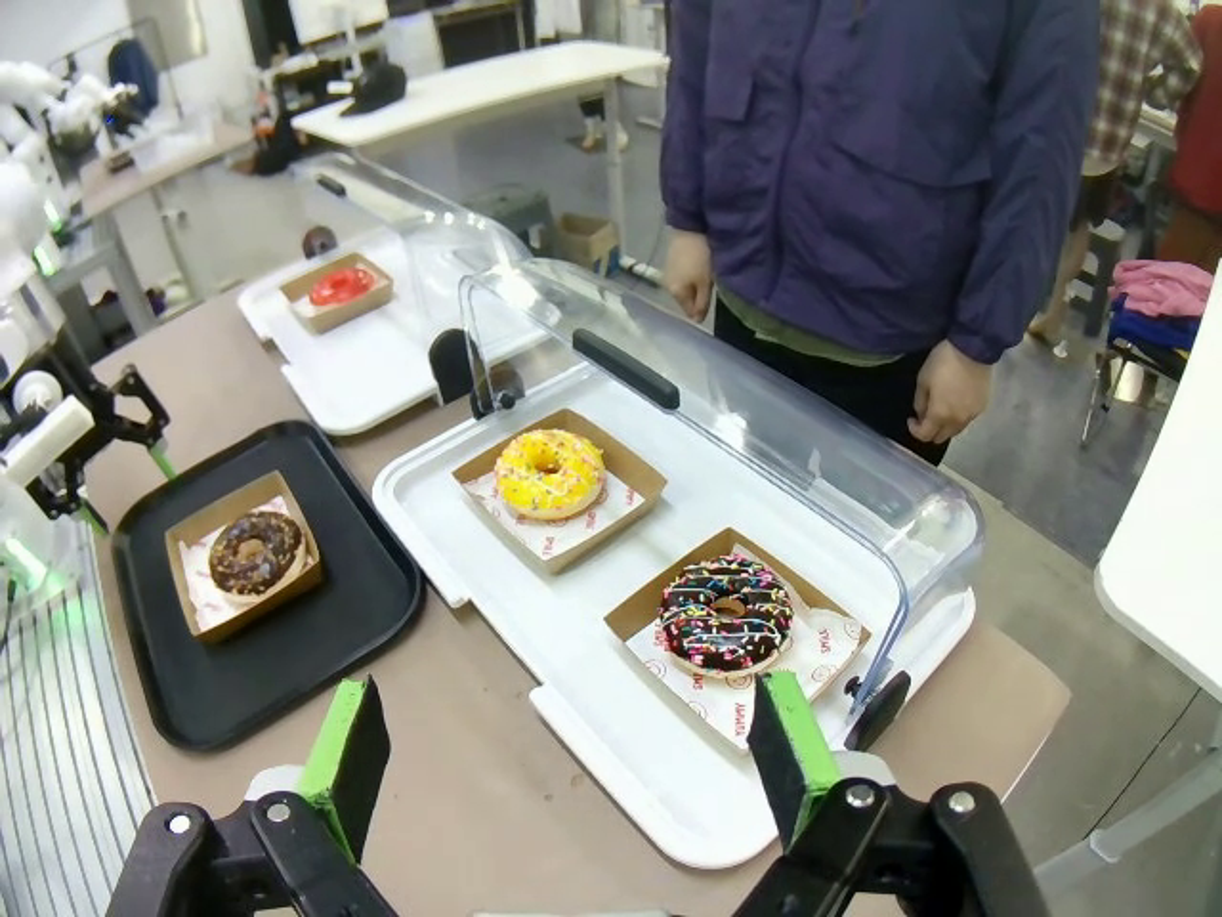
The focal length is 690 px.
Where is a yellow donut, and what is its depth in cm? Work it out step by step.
Pixel: (548, 472)
Edge pixels: (497, 474), (604, 474)
Apparent span = 604 - 497 = 107 px
Real span ~ 9.1 cm
Distance = focal length * real span / apparent span = 690 * 9.1 / 107 = 58.7 cm
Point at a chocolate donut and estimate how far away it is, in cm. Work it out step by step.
Pixel: (728, 612)
Edge pixels: (665, 634), (786, 599)
Apparent span = sqrt((786 - 665)**2 + (634 - 599)**2) = 126 px
Real span ~ 8.9 cm
Distance = focal length * real span / apparent span = 690 * 8.9 / 126 = 48.7 cm
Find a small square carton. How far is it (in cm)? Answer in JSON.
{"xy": [264, 488], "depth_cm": 62.5}
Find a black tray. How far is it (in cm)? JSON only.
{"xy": [210, 696], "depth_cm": 47.7}
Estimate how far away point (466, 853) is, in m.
0.390
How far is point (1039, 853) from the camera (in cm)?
102.3
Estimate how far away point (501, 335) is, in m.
0.604
